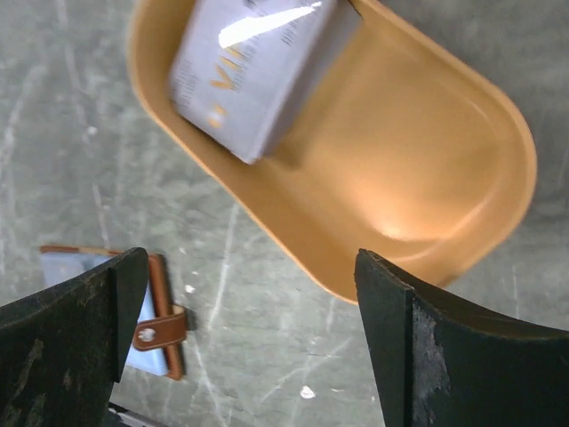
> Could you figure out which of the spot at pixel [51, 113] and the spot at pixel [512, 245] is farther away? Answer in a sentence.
The spot at pixel [51, 113] is the more distant one.
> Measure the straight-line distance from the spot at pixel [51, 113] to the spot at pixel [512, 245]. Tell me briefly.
Roughly 0.336 m in a straight line.
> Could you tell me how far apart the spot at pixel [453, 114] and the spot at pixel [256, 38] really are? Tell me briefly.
approx 0.093 m
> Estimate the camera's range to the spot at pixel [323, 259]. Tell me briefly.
Estimated at 0.184 m.
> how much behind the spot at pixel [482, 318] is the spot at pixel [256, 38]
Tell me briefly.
0.093 m more distance.
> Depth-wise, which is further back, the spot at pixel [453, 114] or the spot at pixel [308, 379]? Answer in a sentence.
The spot at pixel [308, 379] is deeper.
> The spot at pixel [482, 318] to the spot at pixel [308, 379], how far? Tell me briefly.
Close to 0.185 m.
